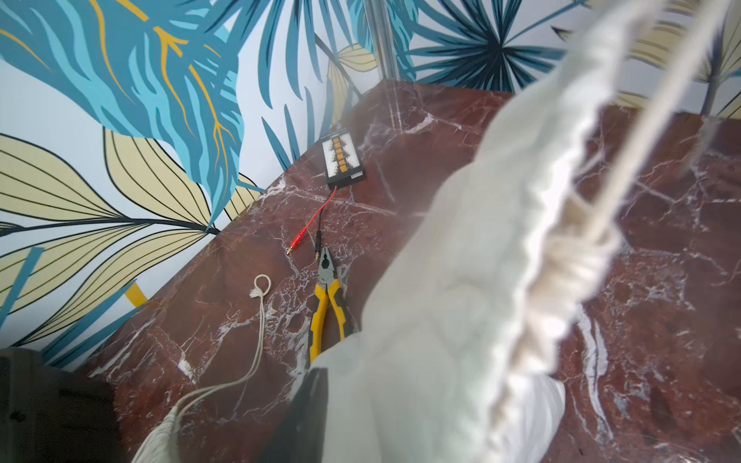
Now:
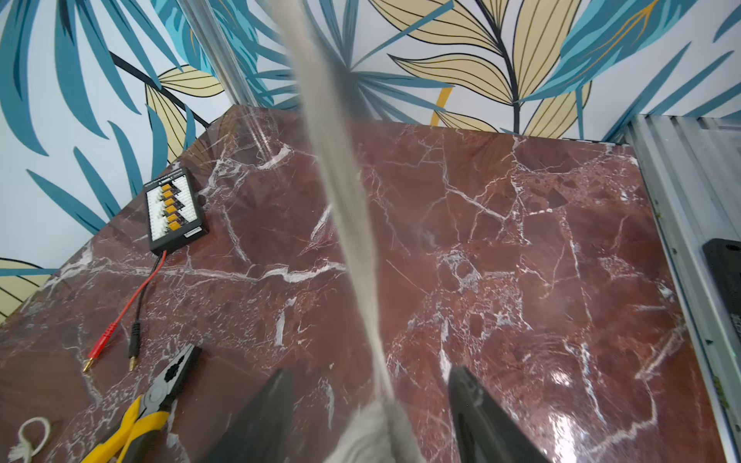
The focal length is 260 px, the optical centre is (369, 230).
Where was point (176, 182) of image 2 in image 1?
[342, 137]
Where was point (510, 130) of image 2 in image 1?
[697, 110]
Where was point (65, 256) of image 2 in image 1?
[269, 182]
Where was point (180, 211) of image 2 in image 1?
[346, 158]
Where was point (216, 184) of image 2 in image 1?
[370, 142]
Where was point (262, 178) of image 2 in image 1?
[408, 140]
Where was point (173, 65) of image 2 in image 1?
[348, 43]
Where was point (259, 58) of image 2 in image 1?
[414, 36]
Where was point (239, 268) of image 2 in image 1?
[390, 207]
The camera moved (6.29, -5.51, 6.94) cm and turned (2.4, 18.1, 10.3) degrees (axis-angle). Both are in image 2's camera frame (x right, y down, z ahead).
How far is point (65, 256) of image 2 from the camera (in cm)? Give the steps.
In image 1: (269, 182)
Lens distortion: small
With the camera's turn undone = (269, 182) rotated by (-2.4, -18.1, -10.3) degrees = (151, 215)
Parallax in x = 151 - 65 = 86 px
Pixels from centre = 151 - 369 = -218 px
Depth = (focal length · move right - pixels from centre · move ahead) / parallax = (260 · 6.29 - (-218) · 6.94) / 86 = (1635.4 - (-1512.92)) / 86 = 3148.32 / 86 = 36.6 cm
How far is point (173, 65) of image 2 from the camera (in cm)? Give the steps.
In image 1: (348, 43)
Lens distortion: small, but non-square pixels can throw off triangulation
Depth by eye ≈ 46.5 cm
